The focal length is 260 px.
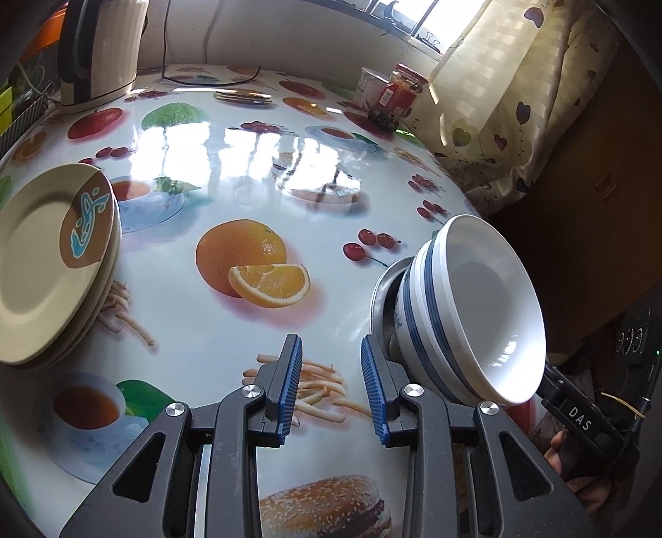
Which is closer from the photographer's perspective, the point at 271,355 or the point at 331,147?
the point at 271,355

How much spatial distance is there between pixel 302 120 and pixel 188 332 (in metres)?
0.321

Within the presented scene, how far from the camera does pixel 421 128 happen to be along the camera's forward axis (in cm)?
54.1

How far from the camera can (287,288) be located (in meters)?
0.169

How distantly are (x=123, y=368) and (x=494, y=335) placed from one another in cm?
23.2

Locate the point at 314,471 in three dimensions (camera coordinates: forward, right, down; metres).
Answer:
(0.113, -0.008, 0.110)

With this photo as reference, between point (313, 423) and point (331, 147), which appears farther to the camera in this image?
point (331, 147)

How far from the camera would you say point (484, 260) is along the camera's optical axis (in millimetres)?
146

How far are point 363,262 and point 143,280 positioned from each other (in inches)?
6.57

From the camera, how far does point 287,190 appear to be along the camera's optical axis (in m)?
0.220

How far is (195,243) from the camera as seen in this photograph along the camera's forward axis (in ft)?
0.517

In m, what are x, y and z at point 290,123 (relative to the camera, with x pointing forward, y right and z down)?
(0.296, -0.052, -0.209)

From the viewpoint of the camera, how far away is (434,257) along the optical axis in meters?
0.106

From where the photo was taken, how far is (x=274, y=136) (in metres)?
0.263

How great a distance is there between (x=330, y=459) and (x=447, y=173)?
0.483 m

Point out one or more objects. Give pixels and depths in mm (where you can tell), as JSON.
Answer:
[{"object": "curtain", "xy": [497, 104]}, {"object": "shallow metal dish", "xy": [379, 290], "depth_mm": 153}, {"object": "kettle", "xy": [99, 50]}]

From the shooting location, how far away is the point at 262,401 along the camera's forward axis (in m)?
0.074

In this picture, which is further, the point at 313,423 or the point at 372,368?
the point at 313,423
